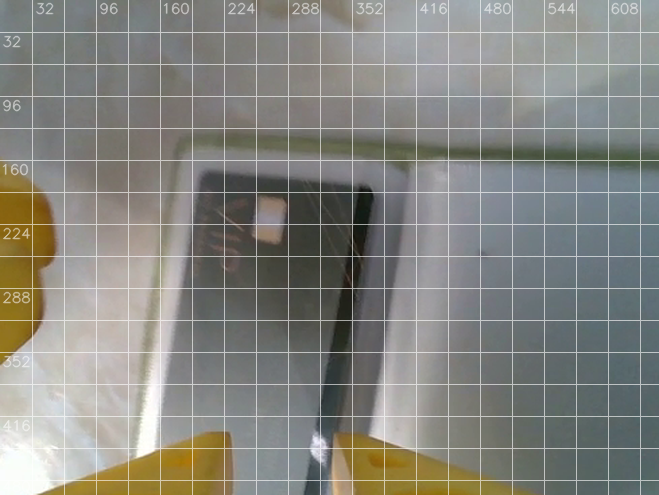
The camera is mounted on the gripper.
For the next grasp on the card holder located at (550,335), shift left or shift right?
right
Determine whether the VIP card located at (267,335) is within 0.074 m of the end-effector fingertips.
yep
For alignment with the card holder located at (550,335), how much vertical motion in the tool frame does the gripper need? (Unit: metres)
0.013 m up
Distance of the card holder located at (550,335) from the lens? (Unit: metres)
approx. 0.105 m
